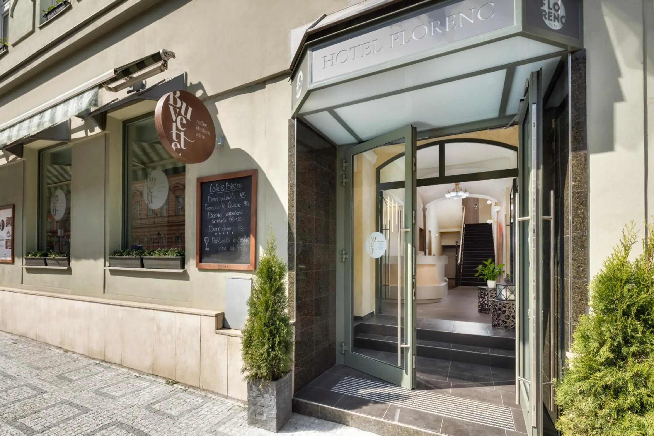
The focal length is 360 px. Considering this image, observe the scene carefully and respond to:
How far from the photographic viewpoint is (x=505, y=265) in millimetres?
9906

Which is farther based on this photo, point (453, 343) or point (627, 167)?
point (453, 343)

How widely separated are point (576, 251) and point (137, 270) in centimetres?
524

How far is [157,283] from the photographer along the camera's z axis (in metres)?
5.01

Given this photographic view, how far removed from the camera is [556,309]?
114 inches

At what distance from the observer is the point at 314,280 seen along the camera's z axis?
4176mm

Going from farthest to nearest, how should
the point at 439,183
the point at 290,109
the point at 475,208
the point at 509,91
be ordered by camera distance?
the point at 475,208 > the point at 439,183 > the point at 290,109 > the point at 509,91

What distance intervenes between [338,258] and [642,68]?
334 centimetres

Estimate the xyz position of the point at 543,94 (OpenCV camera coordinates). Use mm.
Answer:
(1820, -1042, 3045)

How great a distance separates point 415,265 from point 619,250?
6.20 ft

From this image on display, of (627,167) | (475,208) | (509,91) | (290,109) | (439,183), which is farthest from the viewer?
(475,208)

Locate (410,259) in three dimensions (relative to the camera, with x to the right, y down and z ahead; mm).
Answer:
(886, 439, 3844)

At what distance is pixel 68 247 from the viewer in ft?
21.9

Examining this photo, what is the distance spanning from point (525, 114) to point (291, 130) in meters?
2.28

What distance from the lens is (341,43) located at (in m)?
3.08

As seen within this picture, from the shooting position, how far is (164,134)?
3643 millimetres

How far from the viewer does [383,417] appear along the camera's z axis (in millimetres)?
3211

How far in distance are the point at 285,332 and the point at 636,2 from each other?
3710mm

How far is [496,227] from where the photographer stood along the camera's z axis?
1467 cm

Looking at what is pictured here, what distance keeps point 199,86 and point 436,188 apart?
998 centimetres

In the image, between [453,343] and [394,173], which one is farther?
[453,343]

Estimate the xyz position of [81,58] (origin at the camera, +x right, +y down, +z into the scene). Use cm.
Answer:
(-427, -277, 628)

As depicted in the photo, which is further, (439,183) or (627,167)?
(439,183)
